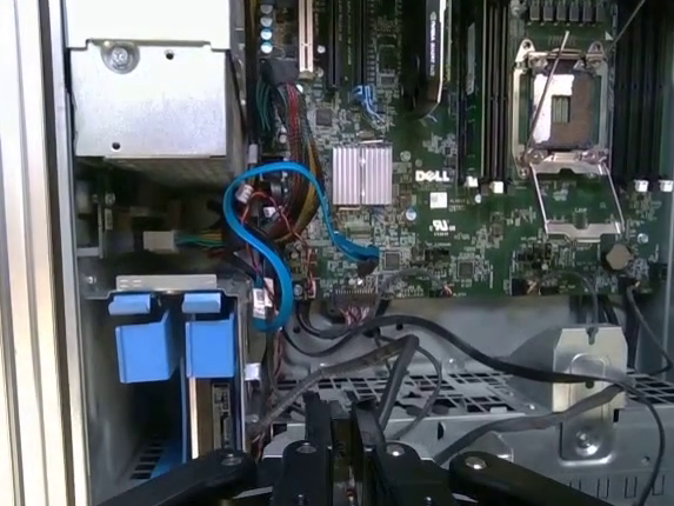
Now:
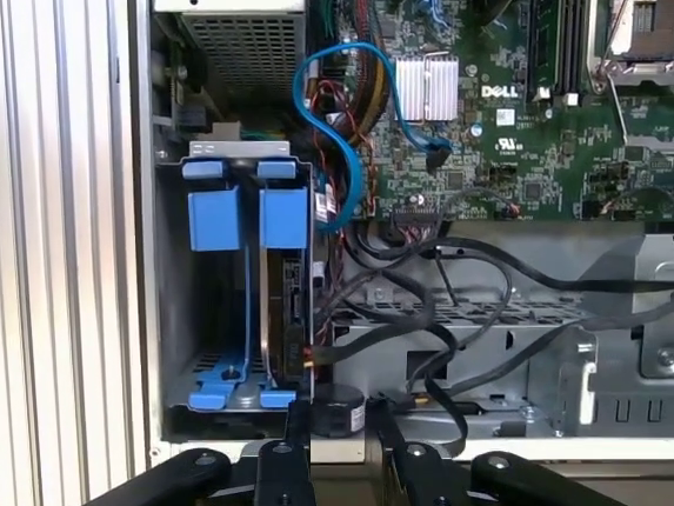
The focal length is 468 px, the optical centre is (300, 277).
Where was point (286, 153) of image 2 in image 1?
[212, 286]
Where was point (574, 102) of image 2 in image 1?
[500, 190]
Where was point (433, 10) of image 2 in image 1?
[366, 101]
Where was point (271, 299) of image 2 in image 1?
[200, 426]
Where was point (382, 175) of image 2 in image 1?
[322, 257]
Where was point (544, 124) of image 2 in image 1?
[474, 206]
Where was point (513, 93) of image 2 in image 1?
[445, 177]
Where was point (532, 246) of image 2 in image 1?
[467, 318]
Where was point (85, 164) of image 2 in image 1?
[22, 245]
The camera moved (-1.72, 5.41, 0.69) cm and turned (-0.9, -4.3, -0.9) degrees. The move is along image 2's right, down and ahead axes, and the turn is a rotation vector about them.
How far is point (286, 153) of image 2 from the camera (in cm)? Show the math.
Same point in image 1: (212, 286)
Lens distortion: small
Without the rotation = (212, 286) rotated by (0.9, 4.3, 0.9) degrees = (248, 277)
Shift in y = 277 - 153 = 124 px
Pixels from centre = 277 - 277 = 0 px
Depth = (focal length · move down - pixels from centre · move ahead) / shift = (468 · 5.41 - 0 · 0.69) / 124 = (2531.88 - 0) / 124 = 2531.88 / 124 = 20.4 cm
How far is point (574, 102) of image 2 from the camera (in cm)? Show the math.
Same point in image 1: (500, 190)
Lens distortion: small
Without the rotation = (500, 190) rotated by (0.9, 4.3, 0.9) degrees = (545, 183)
Shift in y = 183 - 102 = 81 px
Pixels from centre = 183 - 277 = -94 px
Depth = (focal length · move down - pixels from centre · move ahead) / shift = (468 · 5.41 - (-94) · 0.69) / 81 = (2531.88 - (-64.86)) / 81 = 2596.74 / 81 = 32.1 cm
